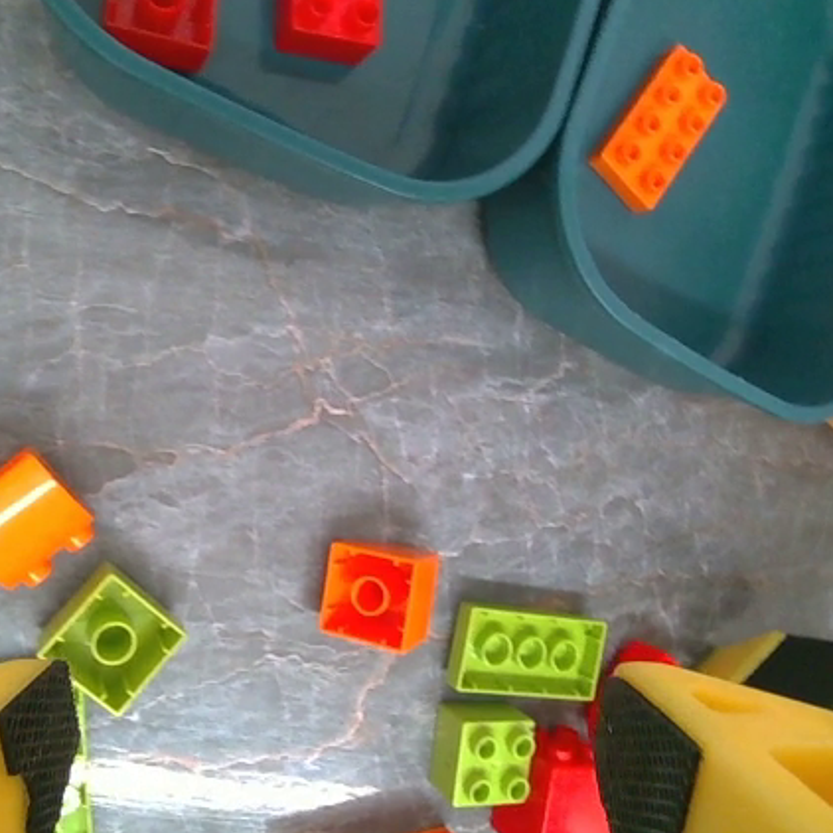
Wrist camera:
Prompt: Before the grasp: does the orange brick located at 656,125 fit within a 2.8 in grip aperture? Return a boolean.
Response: true

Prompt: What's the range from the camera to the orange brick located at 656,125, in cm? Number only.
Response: 30.8

